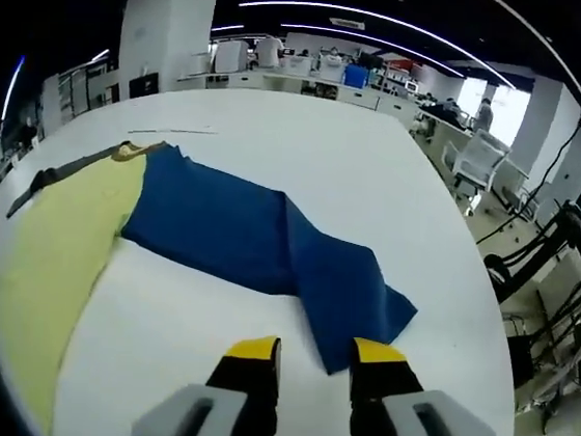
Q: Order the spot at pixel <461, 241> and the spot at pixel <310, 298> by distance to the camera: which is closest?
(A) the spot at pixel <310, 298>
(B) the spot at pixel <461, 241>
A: A
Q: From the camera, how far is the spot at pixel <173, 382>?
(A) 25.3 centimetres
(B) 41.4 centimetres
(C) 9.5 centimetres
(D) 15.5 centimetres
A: C
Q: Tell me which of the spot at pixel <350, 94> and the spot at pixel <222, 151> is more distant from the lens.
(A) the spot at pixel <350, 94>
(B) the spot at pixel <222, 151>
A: A
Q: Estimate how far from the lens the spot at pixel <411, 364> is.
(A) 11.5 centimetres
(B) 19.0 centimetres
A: A
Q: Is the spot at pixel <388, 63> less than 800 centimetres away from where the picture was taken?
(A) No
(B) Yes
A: B
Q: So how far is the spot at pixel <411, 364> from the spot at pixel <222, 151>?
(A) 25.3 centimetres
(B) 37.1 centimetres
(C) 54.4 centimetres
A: B
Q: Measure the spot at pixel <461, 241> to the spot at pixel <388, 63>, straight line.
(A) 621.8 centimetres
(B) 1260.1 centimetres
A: A
